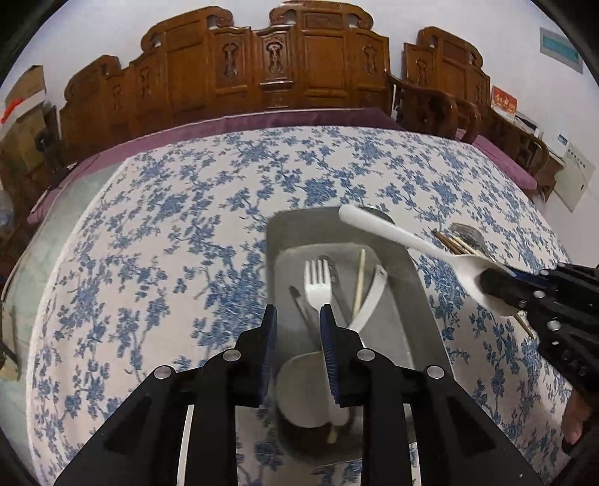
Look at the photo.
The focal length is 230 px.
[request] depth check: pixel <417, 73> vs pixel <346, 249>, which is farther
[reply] pixel <417, 73>
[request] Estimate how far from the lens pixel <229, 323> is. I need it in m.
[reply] 0.201 metres
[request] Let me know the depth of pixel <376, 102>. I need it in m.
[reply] 0.967 metres
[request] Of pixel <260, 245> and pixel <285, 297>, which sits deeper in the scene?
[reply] pixel <260, 245>
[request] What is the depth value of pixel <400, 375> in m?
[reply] 0.066 metres
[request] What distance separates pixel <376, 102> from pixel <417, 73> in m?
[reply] 0.353 metres
